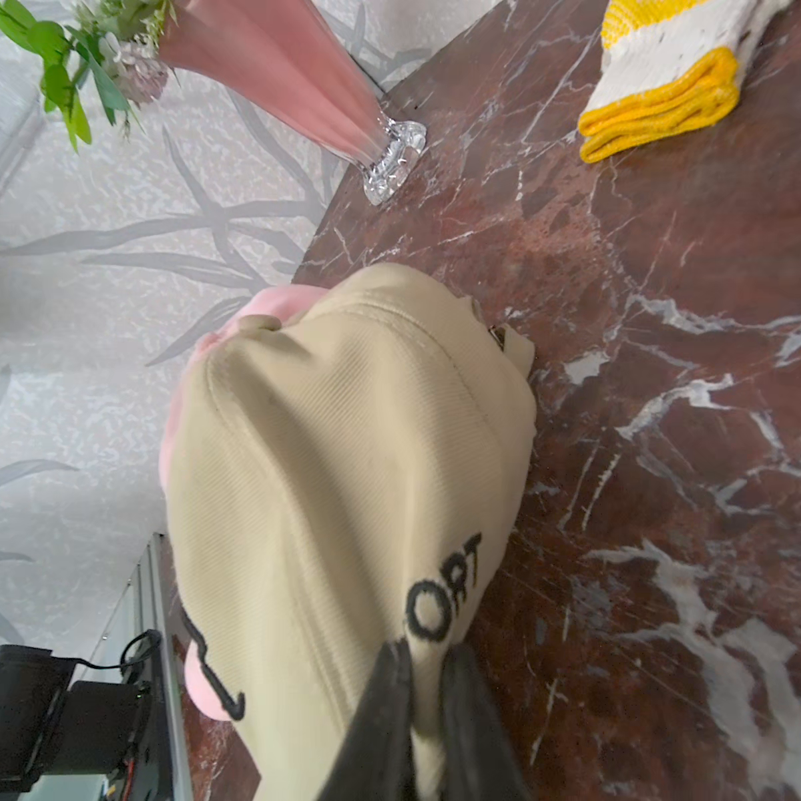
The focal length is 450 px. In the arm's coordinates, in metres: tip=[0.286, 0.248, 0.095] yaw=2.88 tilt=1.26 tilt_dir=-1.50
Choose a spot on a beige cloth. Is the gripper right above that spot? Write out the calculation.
Beige cloth: at (354, 438)
Where the gripper would land: (627, 700)
Offset right in the picture ≈ -0.005 m
Offset up in the picture ≈ 0.045 m
Picture right, in the arm's axes = (cos(yaw), sin(yaw)) = (cos(2.88), sin(2.88)) = (-0.966, 0.259)
Picture up, in the arm's axes = (-sin(yaw), cos(yaw)) = (-0.259, -0.966)
Move = offset right × picture right + offset up × picture up = -0.005 × (-0.966, 0.259) + 0.045 × (-0.259, -0.966) = (-0.007, -0.045) m
New position = tip + move = (0.286, 0.248) + (-0.007, -0.045) = (0.279, 0.203) m
Length of the move = √((-0.007)² + (-0.045)²) = 0.046 m
Lined up (within 0.02 m)? 0.046 ≥ 0.02, so no
